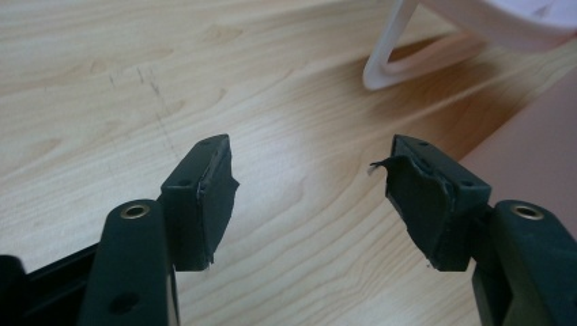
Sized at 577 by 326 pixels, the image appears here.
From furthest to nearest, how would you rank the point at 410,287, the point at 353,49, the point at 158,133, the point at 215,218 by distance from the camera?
the point at 353,49, the point at 158,133, the point at 410,287, the point at 215,218

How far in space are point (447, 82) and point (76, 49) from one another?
327 millimetres

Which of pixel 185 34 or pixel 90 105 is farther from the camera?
pixel 185 34

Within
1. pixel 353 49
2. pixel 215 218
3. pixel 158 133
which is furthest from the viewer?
pixel 353 49

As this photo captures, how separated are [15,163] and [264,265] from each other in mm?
163

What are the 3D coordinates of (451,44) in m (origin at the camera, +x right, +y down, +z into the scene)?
(0.178, -0.131, 0.322)

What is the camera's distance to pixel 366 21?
0.318 metres

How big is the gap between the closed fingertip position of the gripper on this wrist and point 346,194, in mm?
97

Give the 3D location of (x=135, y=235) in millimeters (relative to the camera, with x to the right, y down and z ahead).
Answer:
(-33, 16, 64)

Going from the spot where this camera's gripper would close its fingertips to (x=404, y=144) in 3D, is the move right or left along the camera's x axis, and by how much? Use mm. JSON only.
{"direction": "right", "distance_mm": 30}

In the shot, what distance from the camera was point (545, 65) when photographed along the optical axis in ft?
1.087

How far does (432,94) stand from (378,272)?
179mm

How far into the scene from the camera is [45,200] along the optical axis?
170 millimetres

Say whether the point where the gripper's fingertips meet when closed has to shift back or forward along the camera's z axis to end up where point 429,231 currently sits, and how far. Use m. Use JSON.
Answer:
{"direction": "back", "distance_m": 0.029}

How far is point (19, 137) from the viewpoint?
18.7cm

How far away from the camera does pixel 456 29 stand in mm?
340

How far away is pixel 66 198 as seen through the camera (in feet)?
0.566

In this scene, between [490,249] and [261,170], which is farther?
[261,170]

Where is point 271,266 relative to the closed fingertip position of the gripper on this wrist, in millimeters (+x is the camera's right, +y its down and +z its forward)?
(-20, 53, 59)

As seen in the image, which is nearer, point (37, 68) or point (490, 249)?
point (490, 249)

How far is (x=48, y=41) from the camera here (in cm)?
23.1

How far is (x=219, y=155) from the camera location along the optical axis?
9.5cm

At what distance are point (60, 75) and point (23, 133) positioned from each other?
0.054 meters

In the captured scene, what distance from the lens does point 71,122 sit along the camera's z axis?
0.198m

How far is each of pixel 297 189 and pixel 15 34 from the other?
0.821 feet

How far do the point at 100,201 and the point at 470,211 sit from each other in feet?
0.617

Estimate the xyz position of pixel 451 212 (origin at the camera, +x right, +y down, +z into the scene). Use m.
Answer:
(0.042, 0.013, 0.076)
